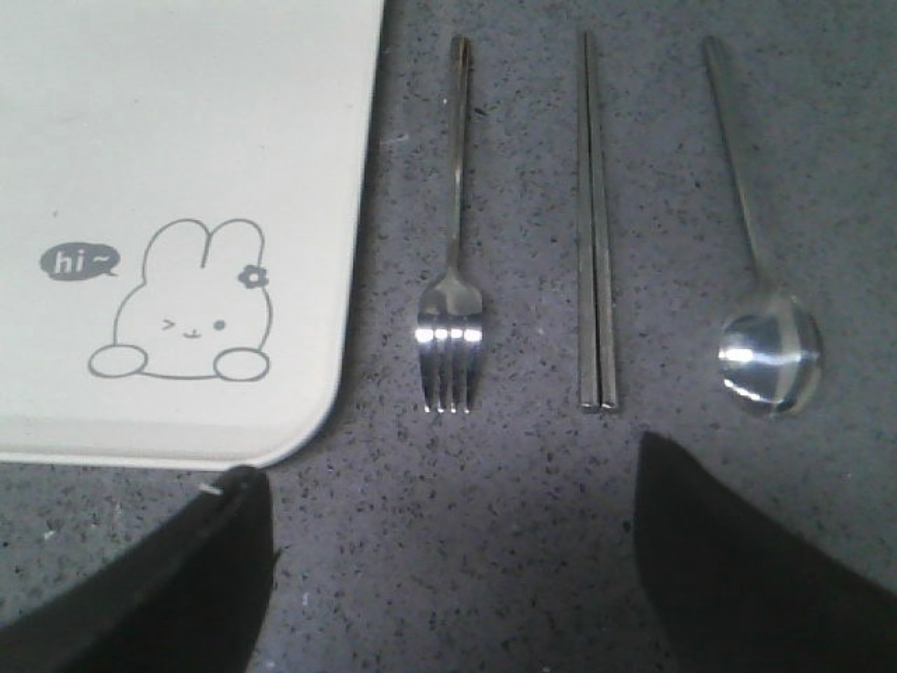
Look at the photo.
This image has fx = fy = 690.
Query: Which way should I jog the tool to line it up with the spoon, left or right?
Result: Right.
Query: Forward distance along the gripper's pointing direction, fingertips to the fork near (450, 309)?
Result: 15.2 centimetres.
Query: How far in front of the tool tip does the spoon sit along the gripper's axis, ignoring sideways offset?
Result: 14.3 centimetres.
